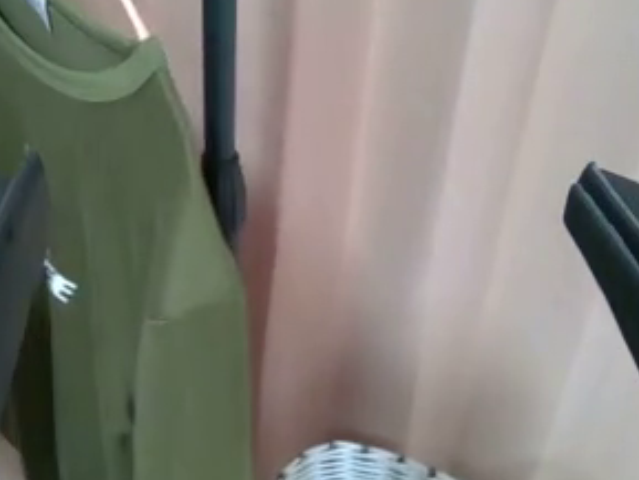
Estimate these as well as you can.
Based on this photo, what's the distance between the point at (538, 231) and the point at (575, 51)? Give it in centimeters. 19.3 cm
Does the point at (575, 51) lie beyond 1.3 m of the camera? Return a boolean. false
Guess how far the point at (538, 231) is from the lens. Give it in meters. 0.746 m
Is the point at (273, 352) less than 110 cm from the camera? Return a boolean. true
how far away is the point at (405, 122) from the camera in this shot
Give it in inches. 25.1 in
